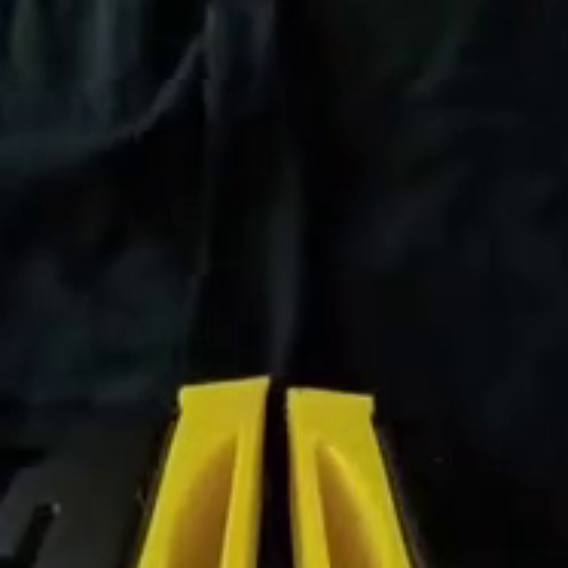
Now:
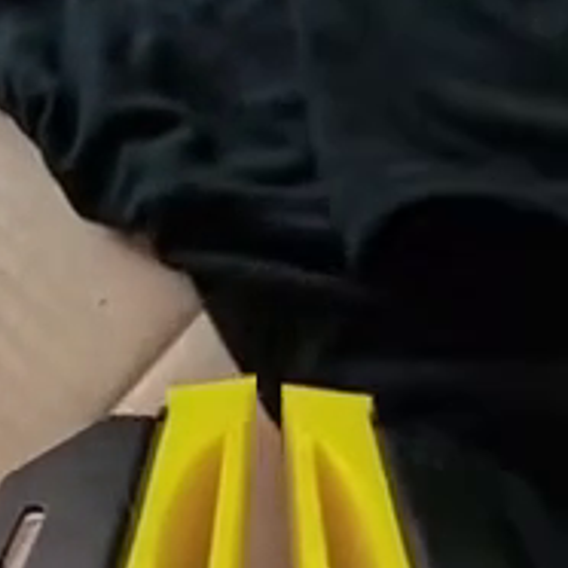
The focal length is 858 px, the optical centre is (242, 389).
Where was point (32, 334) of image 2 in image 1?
out of view
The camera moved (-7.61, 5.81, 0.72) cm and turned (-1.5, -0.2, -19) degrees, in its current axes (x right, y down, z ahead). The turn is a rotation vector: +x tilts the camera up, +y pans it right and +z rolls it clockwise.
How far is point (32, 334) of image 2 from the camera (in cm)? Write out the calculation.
In image 1: out of view, so can't triangulate
Depth ≈ 25.3 cm
